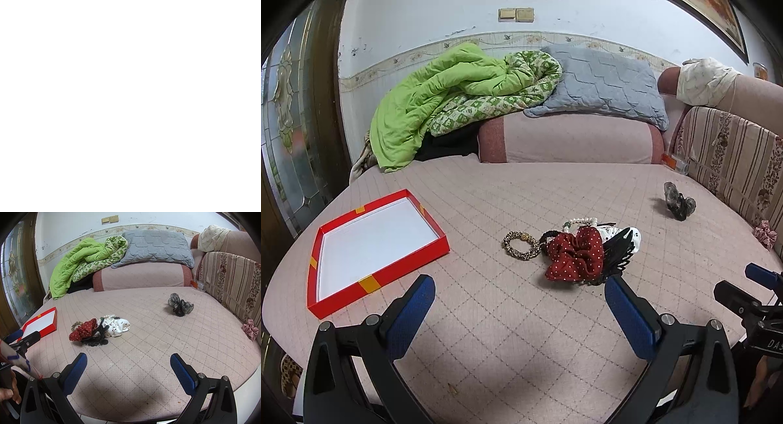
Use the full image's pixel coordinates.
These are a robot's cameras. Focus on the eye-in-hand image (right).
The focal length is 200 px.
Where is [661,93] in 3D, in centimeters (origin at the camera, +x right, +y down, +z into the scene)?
(75.0, -66.3, 71.1)

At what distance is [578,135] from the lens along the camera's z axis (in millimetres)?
676

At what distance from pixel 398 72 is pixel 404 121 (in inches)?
18.76

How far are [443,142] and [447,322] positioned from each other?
2.226 ft

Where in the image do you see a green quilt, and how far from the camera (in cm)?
(444, 107), 66.9 cm

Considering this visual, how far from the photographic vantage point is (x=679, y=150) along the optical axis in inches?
25.44

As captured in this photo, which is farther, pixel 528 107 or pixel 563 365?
pixel 528 107

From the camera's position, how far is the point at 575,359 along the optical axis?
6.35 inches

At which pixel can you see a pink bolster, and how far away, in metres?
[568, 140], 0.682 metres

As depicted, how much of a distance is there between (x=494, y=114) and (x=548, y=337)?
70.5 cm

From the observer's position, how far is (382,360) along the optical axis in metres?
0.04

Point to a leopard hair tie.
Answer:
[521, 245]

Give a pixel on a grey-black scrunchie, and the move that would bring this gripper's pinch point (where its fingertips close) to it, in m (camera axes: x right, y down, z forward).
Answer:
[679,204], offset (0.364, -0.066, 0.224)

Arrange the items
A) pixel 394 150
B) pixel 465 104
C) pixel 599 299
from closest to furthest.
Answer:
pixel 599 299 → pixel 394 150 → pixel 465 104

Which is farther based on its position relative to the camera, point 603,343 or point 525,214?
point 525,214

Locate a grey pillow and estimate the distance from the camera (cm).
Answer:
(600, 88), 63.2 cm

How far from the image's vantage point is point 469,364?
158 millimetres

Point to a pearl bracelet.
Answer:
(583, 222)

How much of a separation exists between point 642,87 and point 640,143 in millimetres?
291

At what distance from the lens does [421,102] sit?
0.62 metres

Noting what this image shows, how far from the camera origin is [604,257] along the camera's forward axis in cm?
24.1

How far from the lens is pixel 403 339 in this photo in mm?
63

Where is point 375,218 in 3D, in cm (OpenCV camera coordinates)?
(-32.6, -0.1, 36.5)
